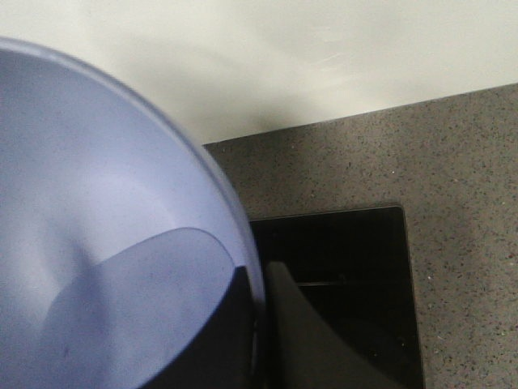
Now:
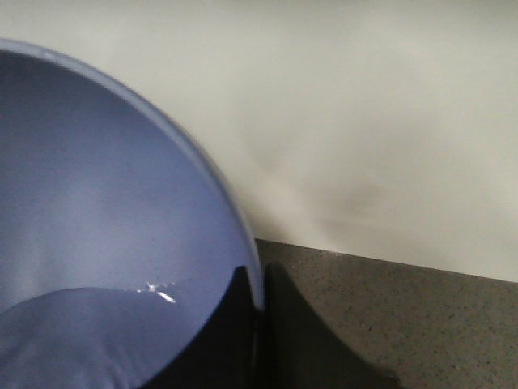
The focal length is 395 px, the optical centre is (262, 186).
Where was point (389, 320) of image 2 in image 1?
[388, 162]
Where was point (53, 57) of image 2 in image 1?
moved
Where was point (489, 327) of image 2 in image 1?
[481, 137]
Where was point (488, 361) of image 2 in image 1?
[483, 167]
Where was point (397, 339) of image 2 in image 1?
[397, 175]
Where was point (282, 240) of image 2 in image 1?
[279, 127]
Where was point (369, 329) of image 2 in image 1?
[371, 176]
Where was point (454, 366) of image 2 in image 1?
[452, 181]
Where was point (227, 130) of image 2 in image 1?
[179, 42]
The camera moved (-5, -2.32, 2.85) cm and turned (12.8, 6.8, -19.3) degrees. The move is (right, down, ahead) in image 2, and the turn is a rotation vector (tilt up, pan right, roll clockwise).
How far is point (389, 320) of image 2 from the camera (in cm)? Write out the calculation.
Match in image 1: (388, 162)
Lens distortion: small
Without the rotation = (388, 162) rotated by (-12.8, -6.8, 19.3) degrees = (327, 284)
Parallax in x = 327 - 389 = -62 px
Pixels from centre = 327 - 262 = 65 px
Depth = (focal length * move right - pixels from centre * move ahead) / parallax = (395 * (-5) - 65 * 2.85) / (-62) = (-1975 - 185.25) / (-62) = -2160.25 / (-62) = 34.8 cm
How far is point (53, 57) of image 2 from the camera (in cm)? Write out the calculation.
Match in image 1: it moved, so can't triangulate
Depth by eye ≈ 11.8 cm
